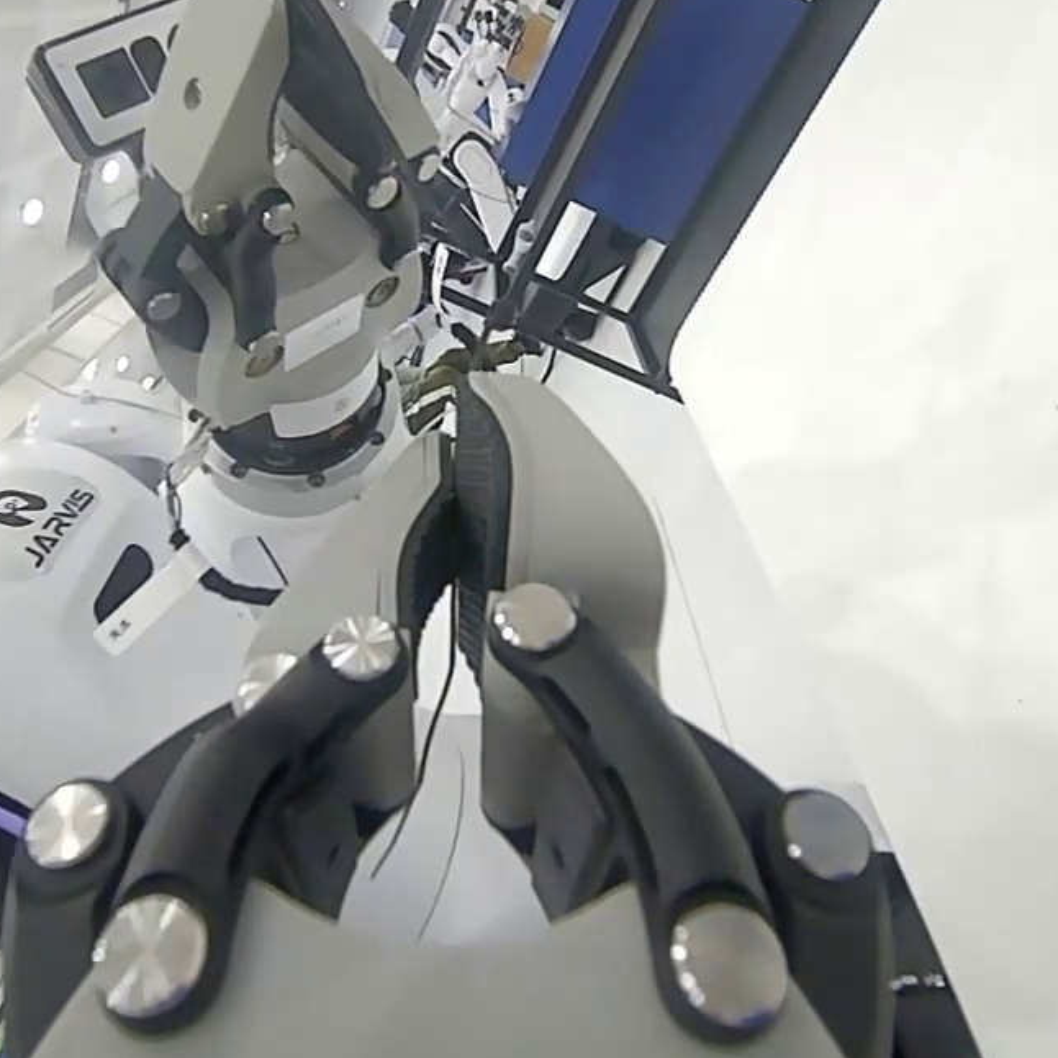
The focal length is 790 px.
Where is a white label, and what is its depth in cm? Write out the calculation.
Position in the image: (310, 339)
Edges: (284, 354), (362, 310)
Apparent size = sqrt((362 - 284)^2 + (354 - 310)^2) = 90 px
True size ≈ 2.5 cm
Distance from the camera = focal length * true size / apparent size = 790 * 2.5 / 90 = 21.9 cm
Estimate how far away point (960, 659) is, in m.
0.38
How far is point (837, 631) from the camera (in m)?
0.47
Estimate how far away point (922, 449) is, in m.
0.46
